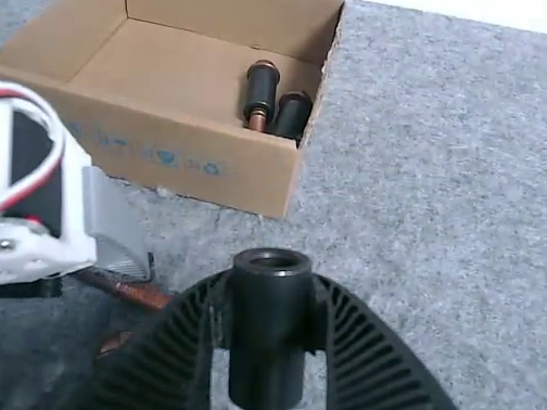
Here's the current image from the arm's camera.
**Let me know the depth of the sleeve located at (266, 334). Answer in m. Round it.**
Roughly 0.12 m from the viewpoint.

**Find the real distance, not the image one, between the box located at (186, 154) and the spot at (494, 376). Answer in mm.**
Estimated: 165 mm.

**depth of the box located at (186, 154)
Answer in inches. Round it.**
About 9 in.

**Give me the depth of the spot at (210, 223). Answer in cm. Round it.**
I'd estimate 24 cm.

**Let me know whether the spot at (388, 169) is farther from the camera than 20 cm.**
Yep.

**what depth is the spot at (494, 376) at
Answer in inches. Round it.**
Estimated at 8 in.

